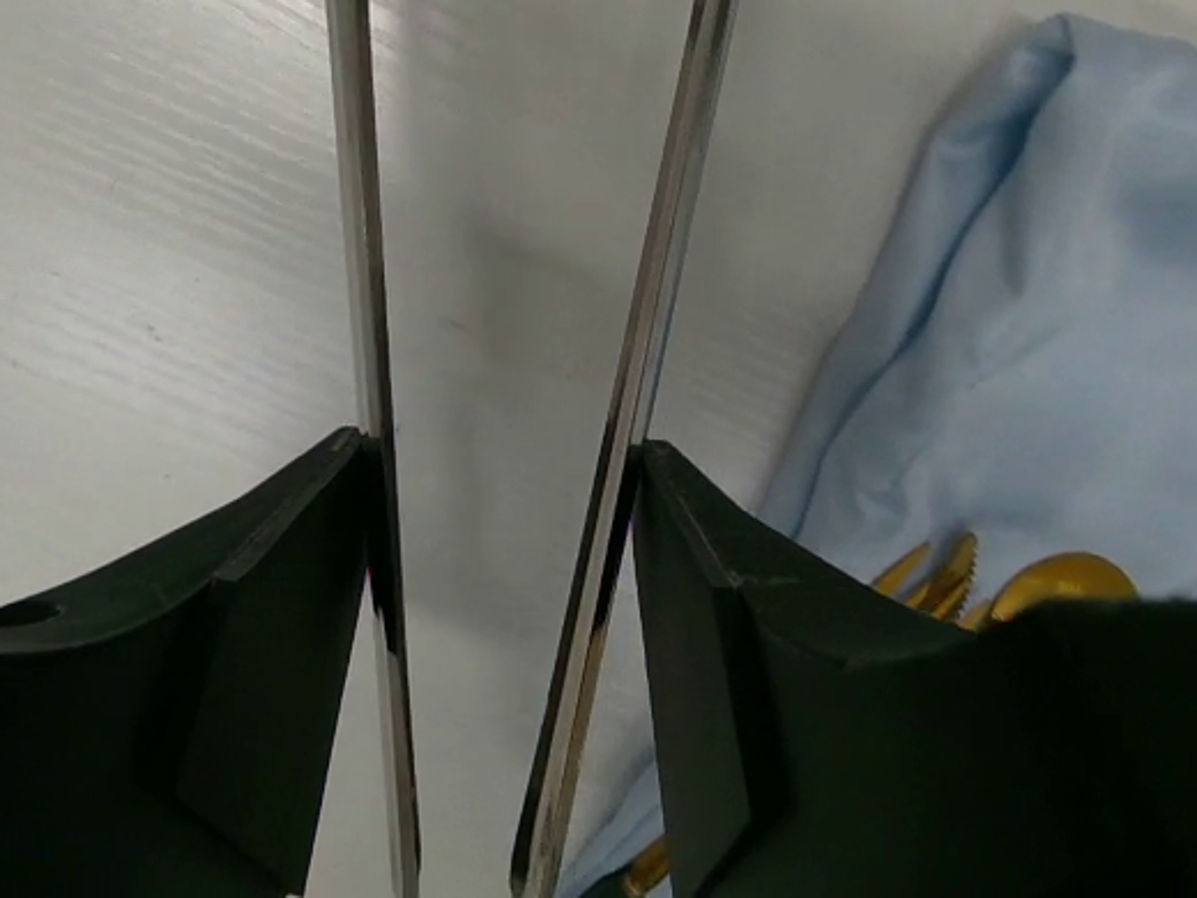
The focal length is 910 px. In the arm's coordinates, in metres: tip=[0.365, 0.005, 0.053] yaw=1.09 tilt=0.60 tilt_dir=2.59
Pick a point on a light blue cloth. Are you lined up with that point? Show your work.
Light blue cloth: pixel (1043, 381)
Where the gripper would land, going straight down: (495, 384)
Error right in the image ≈ 0.108 m
Error up in the image ≈ 0.003 m
Image right, in the arm's axes = (cos(yaw), sin(yaw)) = (cos(1.09), sin(1.09)) = (0.462, 0.887)
Image up, in the arm's axes = (-sin(yaw), cos(yaw)) = (-0.887, 0.462)
Move = error right × image right + error up × image up = 0.108 × (0.462, 0.887) + 0.003 × (-0.887, 0.462) = (0.047, 0.097) m
Goal = tip + move = (0.365, 0.005) + (0.047, 0.097) = (0.412, 0.102) m
Distance to move = √(0.047² + 0.097²) = 0.108 m
Lined up (within 0.02 m)? 0.108 ≥ 0.02, so no
